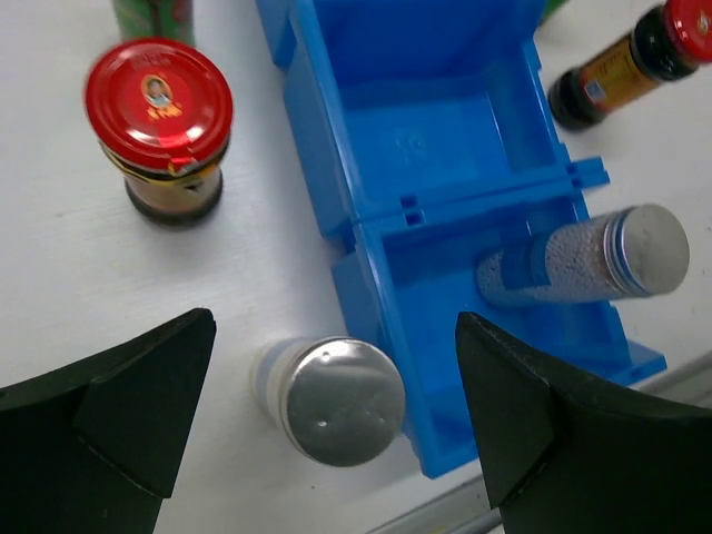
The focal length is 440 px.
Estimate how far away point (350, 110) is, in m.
0.384
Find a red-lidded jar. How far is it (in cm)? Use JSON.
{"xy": [157, 97], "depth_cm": 20.2}
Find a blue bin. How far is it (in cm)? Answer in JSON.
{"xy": [436, 164], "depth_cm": 40.4}
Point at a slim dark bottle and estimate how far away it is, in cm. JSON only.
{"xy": [669, 43], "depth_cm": 34.4}
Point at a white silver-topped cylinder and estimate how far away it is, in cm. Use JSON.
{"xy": [332, 392], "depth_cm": 19.5}
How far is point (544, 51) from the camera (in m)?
0.473
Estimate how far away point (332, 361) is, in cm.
19.7
